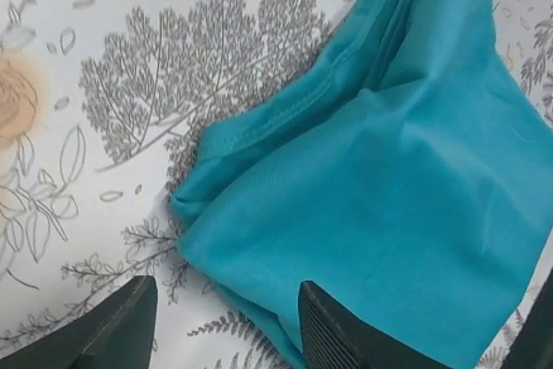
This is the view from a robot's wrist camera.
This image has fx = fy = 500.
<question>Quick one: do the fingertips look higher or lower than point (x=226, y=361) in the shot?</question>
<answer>higher</answer>
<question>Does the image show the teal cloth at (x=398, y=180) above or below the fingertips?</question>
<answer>above</answer>
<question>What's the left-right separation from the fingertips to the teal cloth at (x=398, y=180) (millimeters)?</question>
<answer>74 mm to the right</answer>
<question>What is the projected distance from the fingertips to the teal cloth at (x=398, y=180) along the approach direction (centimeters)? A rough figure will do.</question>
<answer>7 cm</answer>
